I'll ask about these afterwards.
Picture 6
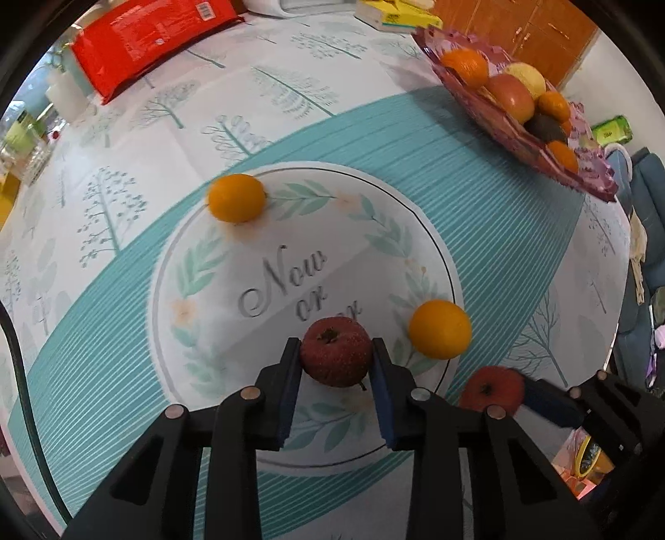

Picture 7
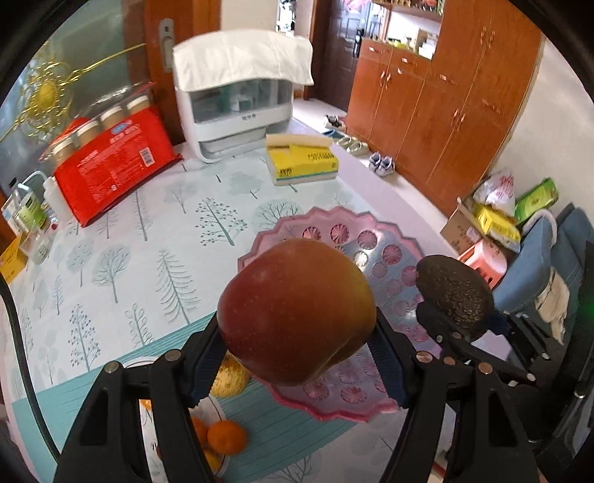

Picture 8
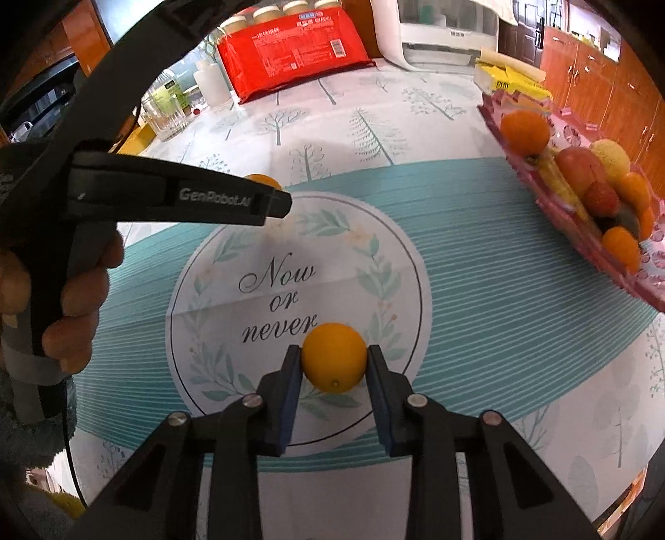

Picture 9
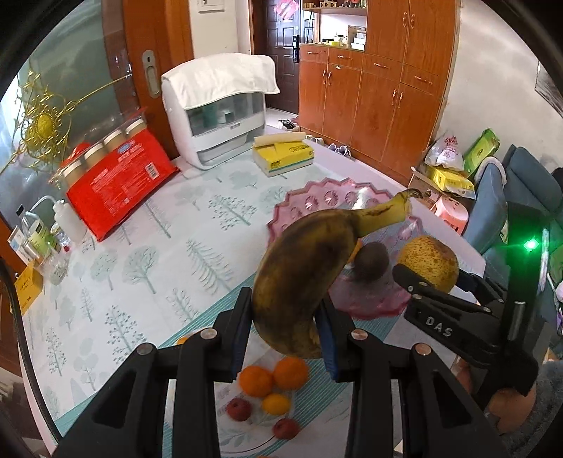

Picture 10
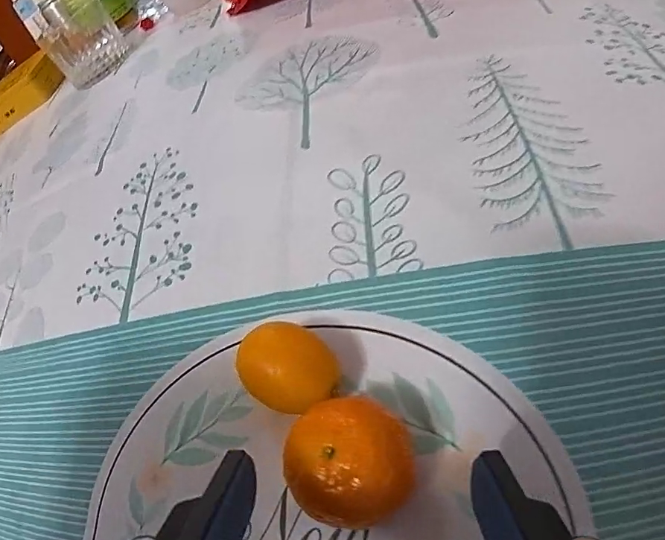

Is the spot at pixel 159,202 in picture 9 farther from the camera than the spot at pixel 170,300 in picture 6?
Yes
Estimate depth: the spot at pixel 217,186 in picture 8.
About 7.3 centimeters
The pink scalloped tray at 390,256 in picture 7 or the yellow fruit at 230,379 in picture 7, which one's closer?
The yellow fruit
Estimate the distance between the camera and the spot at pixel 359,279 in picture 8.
About 16.9 centimeters
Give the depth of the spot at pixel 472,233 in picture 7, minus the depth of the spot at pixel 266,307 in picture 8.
100.9 centimeters
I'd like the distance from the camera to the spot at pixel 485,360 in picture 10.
About 15.1 centimeters
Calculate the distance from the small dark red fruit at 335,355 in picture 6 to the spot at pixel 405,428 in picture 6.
About 4.3 centimeters
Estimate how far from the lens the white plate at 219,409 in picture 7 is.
About 22.2 centimeters
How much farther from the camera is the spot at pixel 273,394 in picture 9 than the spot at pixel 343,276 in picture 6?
7.1 centimeters
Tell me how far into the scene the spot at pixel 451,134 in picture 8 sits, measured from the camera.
About 23.5 centimeters
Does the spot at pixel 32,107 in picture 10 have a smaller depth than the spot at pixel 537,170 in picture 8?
No
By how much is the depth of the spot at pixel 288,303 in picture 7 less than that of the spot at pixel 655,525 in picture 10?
2.4 centimeters
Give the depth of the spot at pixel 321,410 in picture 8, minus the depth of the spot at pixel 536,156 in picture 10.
-6.0 centimeters
